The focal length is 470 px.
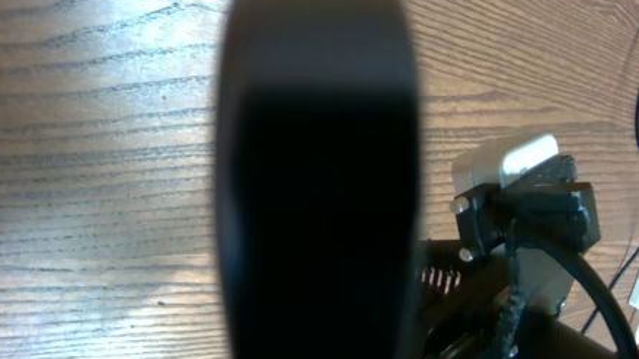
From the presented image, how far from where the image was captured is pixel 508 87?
339 mm

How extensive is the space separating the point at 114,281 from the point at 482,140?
255 mm

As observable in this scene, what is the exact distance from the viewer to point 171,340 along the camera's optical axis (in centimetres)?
24.6

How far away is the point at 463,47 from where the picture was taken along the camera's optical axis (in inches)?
11.92

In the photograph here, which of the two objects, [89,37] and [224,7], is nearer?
[89,37]

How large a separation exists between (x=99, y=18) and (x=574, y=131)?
0.369 metres

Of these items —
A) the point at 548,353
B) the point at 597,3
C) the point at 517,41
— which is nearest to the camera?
the point at 548,353

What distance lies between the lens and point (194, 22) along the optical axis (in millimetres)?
210

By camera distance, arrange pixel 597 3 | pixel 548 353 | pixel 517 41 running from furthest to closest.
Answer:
1. pixel 597 3
2. pixel 517 41
3. pixel 548 353

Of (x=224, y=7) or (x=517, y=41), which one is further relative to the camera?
(x=517, y=41)

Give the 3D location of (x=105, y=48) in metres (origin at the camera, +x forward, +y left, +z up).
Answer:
(0.193, 0.088, 0.053)

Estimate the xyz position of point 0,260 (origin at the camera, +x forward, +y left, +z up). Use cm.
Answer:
(19.2, 13.3, -3.4)

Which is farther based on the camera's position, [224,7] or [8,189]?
[224,7]

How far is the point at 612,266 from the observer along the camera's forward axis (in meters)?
0.519

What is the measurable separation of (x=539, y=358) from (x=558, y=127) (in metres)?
0.255

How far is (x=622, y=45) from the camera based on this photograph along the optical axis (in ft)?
1.321

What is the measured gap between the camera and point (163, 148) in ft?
0.712

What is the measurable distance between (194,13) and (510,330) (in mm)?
188

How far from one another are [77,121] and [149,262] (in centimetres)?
7.5

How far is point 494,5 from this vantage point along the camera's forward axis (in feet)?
1.007

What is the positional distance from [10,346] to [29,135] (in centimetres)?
9.5

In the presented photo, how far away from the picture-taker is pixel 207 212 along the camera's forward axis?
23.8 cm

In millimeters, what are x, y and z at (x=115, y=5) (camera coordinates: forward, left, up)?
(191, 82, 70)
